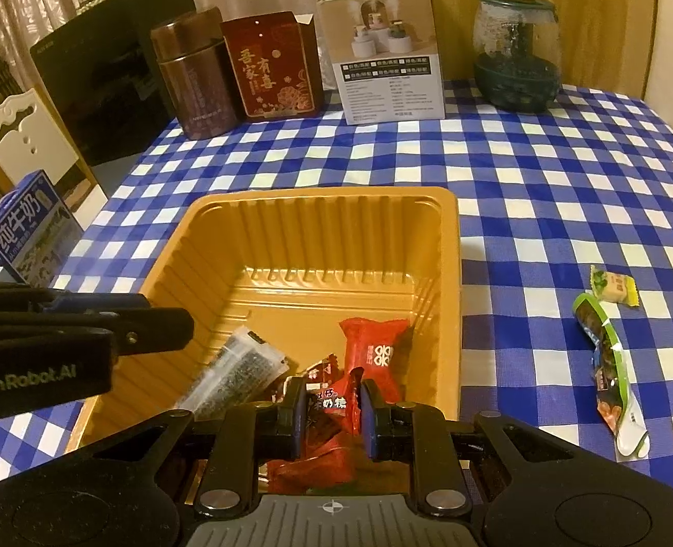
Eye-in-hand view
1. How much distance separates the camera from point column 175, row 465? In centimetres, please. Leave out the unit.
7
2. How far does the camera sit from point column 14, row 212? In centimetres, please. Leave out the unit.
62
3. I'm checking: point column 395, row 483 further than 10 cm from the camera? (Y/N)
Y
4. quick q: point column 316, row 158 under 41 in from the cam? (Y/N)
Y
